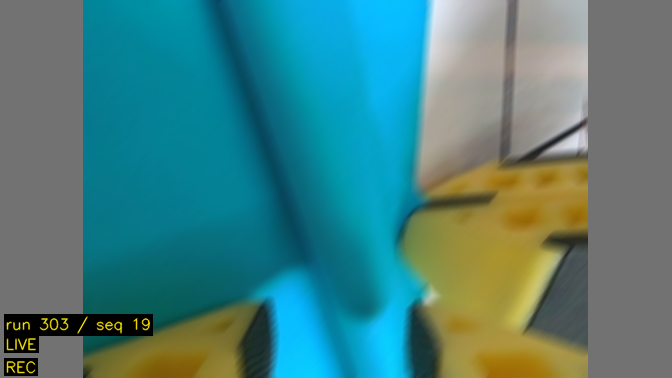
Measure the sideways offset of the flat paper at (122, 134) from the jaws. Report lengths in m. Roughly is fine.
left: 0.03 m
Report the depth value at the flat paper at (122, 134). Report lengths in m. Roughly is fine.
about 0.07 m
